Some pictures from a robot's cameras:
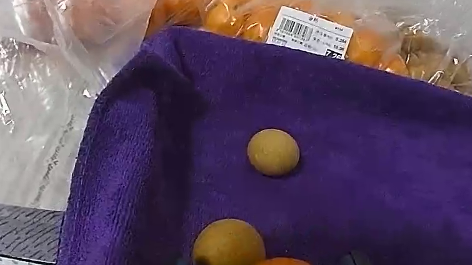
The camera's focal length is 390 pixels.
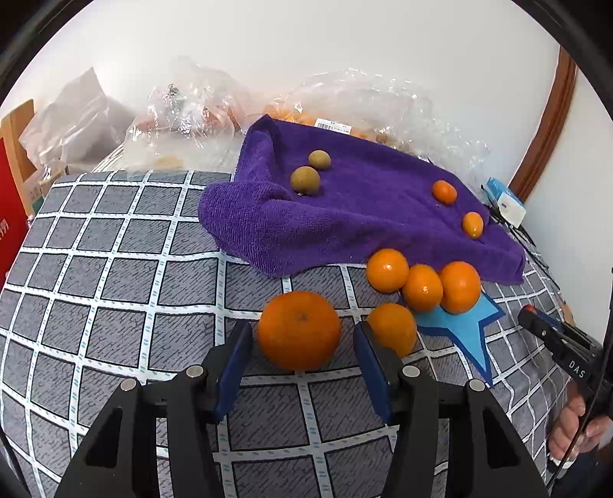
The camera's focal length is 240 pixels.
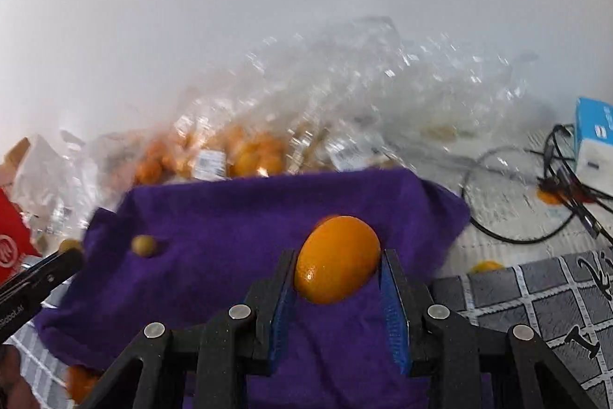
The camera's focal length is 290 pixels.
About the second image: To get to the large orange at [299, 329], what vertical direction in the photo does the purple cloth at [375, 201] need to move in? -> down
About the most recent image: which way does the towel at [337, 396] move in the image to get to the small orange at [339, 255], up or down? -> up
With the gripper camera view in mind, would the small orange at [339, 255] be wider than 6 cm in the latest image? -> no
